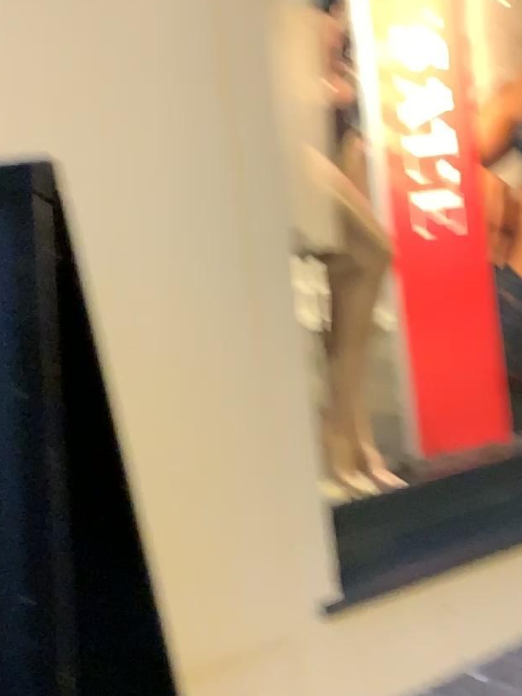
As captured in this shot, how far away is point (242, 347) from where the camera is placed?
263 centimetres

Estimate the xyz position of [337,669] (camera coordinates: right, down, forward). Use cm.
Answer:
(16, 67, 281)

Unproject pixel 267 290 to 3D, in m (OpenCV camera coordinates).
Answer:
(0.01, -0.11, 2.66)

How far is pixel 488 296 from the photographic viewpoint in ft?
13.6

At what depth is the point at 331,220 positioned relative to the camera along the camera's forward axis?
3444 millimetres

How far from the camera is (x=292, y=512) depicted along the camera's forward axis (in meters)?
2.74

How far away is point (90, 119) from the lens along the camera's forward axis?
2.41 metres

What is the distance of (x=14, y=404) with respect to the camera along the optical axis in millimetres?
1774

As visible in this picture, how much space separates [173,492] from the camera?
8.31 ft

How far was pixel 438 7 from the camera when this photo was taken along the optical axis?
4009mm

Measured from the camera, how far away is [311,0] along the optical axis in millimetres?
3578
